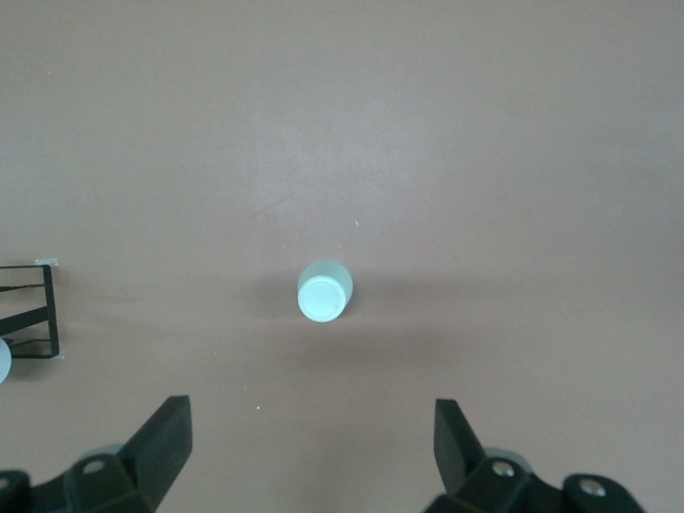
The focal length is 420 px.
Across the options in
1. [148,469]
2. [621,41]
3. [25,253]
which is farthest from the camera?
[25,253]

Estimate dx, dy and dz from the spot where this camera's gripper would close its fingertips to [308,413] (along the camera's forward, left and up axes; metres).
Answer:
(0.430, 0.041, -0.163)

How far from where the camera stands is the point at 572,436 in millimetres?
595

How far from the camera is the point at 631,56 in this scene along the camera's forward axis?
0.534m

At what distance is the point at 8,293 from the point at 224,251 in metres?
0.312

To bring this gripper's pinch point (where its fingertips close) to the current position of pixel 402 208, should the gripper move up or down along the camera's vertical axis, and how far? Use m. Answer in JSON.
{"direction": "up", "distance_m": 0.126}

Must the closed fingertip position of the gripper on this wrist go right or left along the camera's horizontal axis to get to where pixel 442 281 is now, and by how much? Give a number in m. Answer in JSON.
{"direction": "right", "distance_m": 0.146}

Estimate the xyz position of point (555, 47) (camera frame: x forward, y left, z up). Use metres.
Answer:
(0.533, -0.274, 0.274)

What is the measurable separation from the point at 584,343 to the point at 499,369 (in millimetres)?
124

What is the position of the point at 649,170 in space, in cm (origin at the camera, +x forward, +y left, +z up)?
(55.0, -40.9, 11.8)

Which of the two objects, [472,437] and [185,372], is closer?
[472,437]

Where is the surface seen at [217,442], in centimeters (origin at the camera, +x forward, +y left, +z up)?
(60.0, 18.5, -27.0)

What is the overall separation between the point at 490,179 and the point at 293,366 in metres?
0.374

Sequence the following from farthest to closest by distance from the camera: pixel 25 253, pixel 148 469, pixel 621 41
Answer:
pixel 25 253 > pixel 621 41 > pixel 148 469

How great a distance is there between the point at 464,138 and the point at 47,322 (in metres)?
0.627

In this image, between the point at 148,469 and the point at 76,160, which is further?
the point at 76,160

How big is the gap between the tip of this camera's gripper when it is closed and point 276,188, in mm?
430

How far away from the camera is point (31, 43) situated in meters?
0.538

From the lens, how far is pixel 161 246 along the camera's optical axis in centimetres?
56.7

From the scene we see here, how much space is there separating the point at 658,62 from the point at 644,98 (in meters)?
0.047

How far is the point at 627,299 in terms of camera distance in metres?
0.570

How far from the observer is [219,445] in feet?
1.969

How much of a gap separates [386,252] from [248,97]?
0.276 meters

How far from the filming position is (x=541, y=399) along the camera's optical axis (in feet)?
1.930

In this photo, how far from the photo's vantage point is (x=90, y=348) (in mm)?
585

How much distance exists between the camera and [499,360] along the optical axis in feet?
1.910

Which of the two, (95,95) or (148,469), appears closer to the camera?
(148,469)
